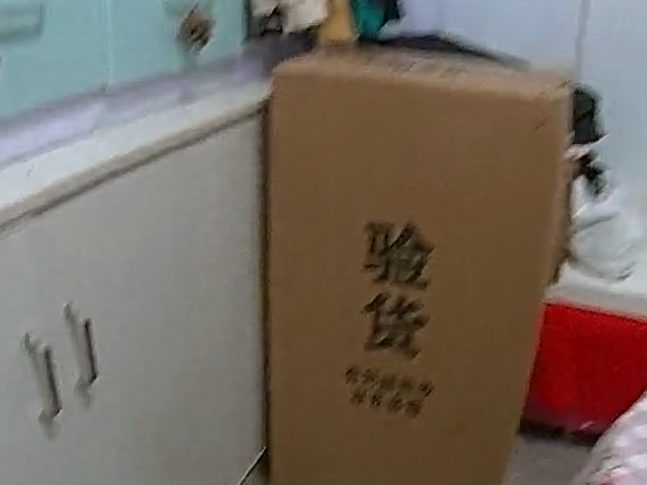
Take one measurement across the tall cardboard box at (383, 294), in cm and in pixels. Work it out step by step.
Physical span ≈ 44.2 cm
Opposite edges: (268, 288), (541, 304)
Span in the image = √((541 - 268)² + (304 - 288)²) = 273 px
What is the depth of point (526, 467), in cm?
146.4
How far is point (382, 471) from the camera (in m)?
1.259
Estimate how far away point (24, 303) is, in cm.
65.7
